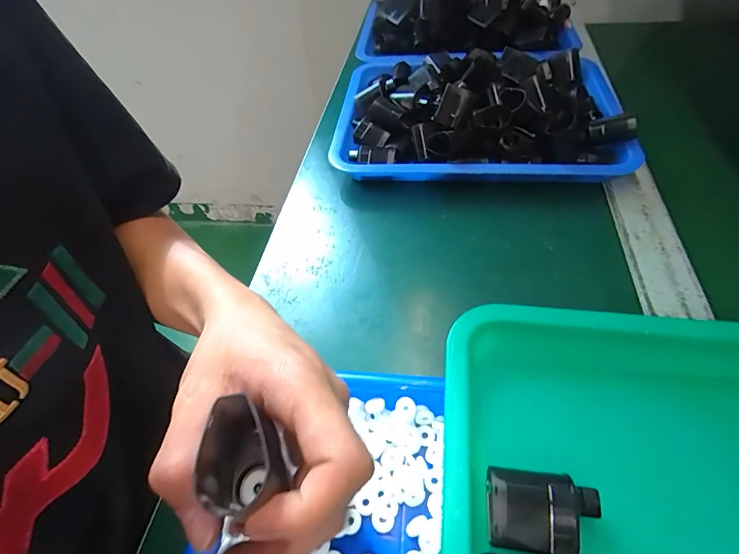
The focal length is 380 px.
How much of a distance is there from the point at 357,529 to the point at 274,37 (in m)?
1.29

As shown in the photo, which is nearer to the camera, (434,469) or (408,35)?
(434,469)

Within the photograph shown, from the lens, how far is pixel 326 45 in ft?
3.49

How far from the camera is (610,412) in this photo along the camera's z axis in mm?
246

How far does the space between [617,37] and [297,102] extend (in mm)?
877

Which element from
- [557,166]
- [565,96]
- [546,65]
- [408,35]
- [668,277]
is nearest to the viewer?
[668,277]

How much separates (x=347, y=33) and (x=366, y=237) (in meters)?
0.83

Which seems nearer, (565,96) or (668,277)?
(668,277)

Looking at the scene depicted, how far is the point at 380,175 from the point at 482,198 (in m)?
0.12

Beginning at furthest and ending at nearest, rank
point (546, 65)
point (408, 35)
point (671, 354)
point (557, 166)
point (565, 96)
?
point (408, 35) → point (546, 65) → point (565, 96) → point (557, 166) → point (671, 354)

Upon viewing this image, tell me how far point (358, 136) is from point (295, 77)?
2.885ft

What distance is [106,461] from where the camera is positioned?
228 millimetres

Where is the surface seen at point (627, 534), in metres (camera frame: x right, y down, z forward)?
(0.140, 0.140, 0.208)

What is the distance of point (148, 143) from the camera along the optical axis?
291 mm

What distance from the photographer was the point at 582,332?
0.831 ft

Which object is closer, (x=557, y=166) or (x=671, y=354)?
(x=671, y=354)

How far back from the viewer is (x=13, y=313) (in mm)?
183

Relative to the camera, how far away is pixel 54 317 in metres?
0.20

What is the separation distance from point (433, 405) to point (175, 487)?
0.18 metres

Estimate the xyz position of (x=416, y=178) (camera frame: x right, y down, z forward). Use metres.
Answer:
(0.052, -0.109, 0.428)

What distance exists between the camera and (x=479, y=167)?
0.40m

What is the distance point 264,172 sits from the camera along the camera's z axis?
1.42 meters

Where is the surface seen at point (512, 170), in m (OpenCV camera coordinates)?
(0.148, -0.110, 0.396)
